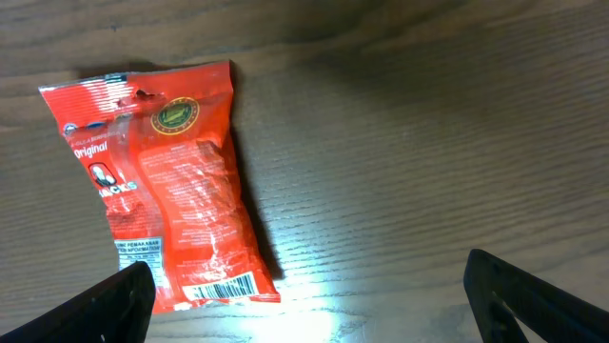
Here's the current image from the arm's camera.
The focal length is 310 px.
In this frame rotated by 180 degrees, is the printed barcode to the left or right of the red stick packet at (143, 122)?
left
Looking from the camera, where would a wedge on the red stick packet at (143, 122) stop it from drifting sideways into the printed barcode, left or right?
right
